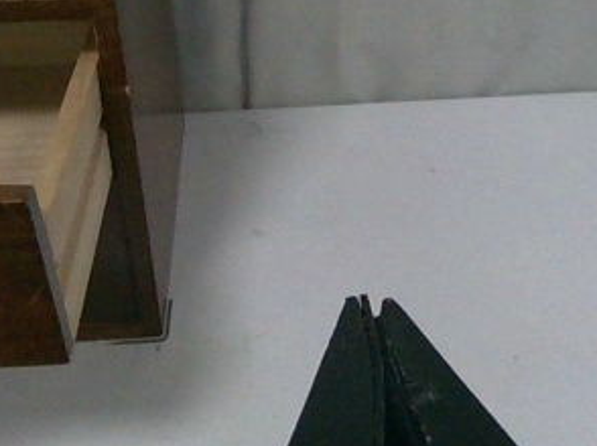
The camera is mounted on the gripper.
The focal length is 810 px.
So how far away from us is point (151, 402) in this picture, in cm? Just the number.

44.9

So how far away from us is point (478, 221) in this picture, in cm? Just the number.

58.1

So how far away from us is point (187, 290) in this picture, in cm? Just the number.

52.2

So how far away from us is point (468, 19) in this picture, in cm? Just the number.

66.2

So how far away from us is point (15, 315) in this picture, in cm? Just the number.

28.8

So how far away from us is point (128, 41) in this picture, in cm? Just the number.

39.1

